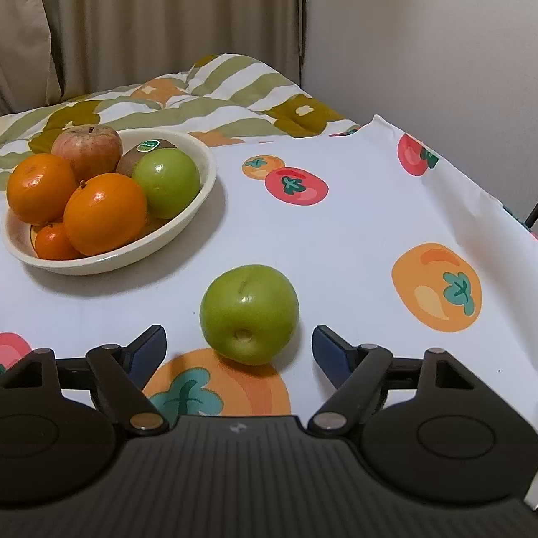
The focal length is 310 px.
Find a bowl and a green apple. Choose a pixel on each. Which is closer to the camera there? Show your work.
Bowl: pixel (107, 263), depth ≈ 18.8 cm
Green apple: pixel (249, 313), depth ≈ 14.6 cm
Compare the depths: 14.6 < 18.8
Closer: green apple
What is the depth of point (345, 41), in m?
0.865
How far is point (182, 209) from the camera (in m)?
0.227
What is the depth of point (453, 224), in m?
0.236
